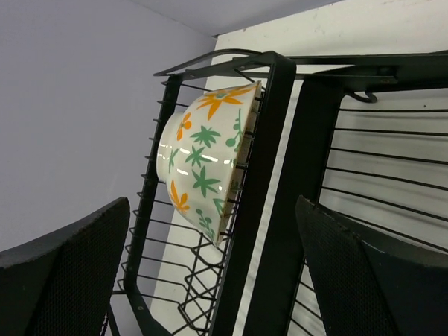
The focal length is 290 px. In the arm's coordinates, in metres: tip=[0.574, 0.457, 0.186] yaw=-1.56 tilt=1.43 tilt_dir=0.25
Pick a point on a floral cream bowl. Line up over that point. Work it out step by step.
Floral cream bowl: pixel (202, 145)
Where the gripper would land: (381, 227)
Offset right in the image: about -0.009 m
Offset up in the image: about 0.033 m
Image right, in the arm's axes = (cos(yaw), sin(yaw)) = (cos(-1.56), sin(-1.56)) = (0.011, -1.000)
Image up, in the arm's axes = (-sin(yaw), cos(yaw)) = (1.000, 0.011)
Move = offset right * image right + offset up * image up = -0.009 * (0.011, -1.000) + 0.033 * (1.000, 0.011) = (0.033, 0.009) m
Target = tip + move = (0.574, 0.457) + (0.033, 0.009) = (0.607, 0.466) m
Length of the move = sqrt(0.033^2 + 0.009^2) = 0.034 m
Already lined up (within 0.02 m)? 0.034 >= 0.02, so no
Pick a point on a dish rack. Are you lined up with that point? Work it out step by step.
Dish rack: pixel (312, 170)
Where the gripper would land: (381, 227)
Offset right in the image: about -0.032 m
Offset up in the image: about 0.051 m
Image right, in the arm's axes = (cos(yaw), sin(yaw)) = (cos(-1.56), sin(-1.56)) = (0.011, -1.000)
Image up, in the arm's axes = (-sin(yaw), cos(yaw)) = (1.000, 0.011)
Move = offset right * image right + offset up * image up = -0.032 * (0.011, -1.000) + 0.051 * (1.000, 0.011) = (0.051, 0.033) m
Target = tip + move = (0.574, 0.457) + (0.051, 0.033) = (0.625, 0.490) m
Length of the move = sqrt(0.051^2 + 0.033^2) = 0.061 m
Lined up (within 0.02 m)? 0.061 >= 0.02, so no
